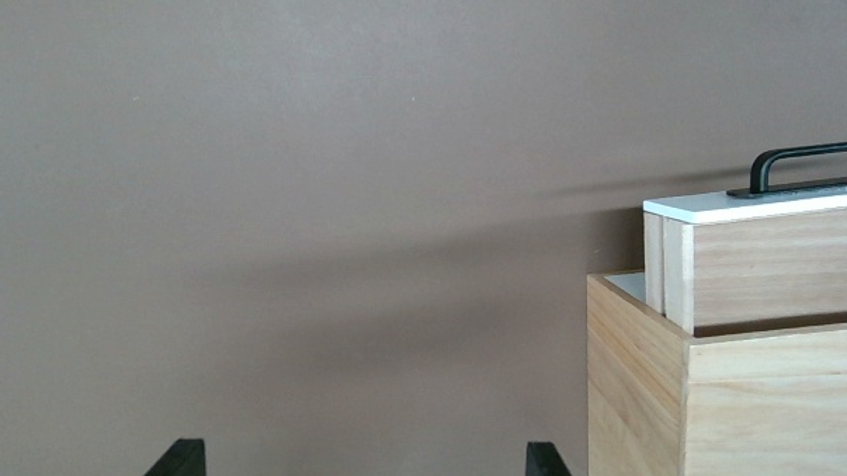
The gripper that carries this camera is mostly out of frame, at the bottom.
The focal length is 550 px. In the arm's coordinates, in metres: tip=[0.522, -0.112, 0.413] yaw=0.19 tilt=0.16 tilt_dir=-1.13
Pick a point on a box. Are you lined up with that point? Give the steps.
Box: at (717, 434)
Going straight down, the gripper lands at: (375, 210)
Error right in the image ≈ 0.261 m
Error up in the image ≈ -0.146 m
Image right, in the arm's axes = (cos(yaw), sin(yaw)) = (cos(0.19), sin(0.19)) = (0.982, 0.189)
Image up, in the arm's axes = (-sin(yaw), cos(yaw)) = (-0.189, 0.982)
Move = error right · image right + error up · image up = 0.261 · (0.982, 0.189) + (-0.146) · (-0.189, 0.982) = (0.284, -0.094) m
New position = tip + move = (0.522, -0.112) + (0.284, -0.094) = (0.806, -0.206) m
Distance to move = √(0.284² + (-0.094)²) = 0.299 m
Lined up (within 0.02 m)? 0.299 ≥ 0.02, so no
